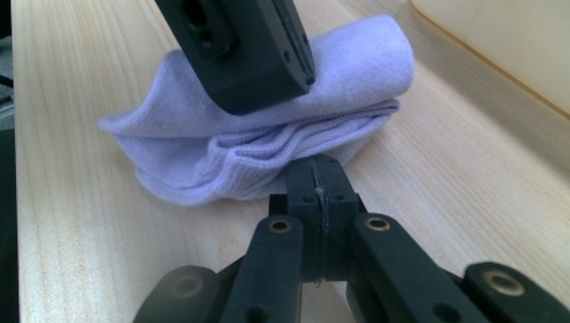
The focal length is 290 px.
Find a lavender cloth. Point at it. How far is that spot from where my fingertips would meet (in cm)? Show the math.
Where the fingertips would meet: at (307, 178), depth ~ 11.2 cm
Lavender cloth: at (209, 155), depth ~ 9.5 cm
Ahead = object depth - fingertip depth = 9.5 - 11.2 = -1.7 cm
Right of the fingertips ~ -3.3 cm
Down from the fingertips ~ -0.8 cm
Straight-line distance = sqrt(ahead**2 + right**2 + down**2) = sqrt((-1.7)**2 + (-3.3)**2 + (-0.8)**2) = 3.8 cm
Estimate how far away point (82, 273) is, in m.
0.105
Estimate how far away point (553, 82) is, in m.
0.120
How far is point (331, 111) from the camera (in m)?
0.092
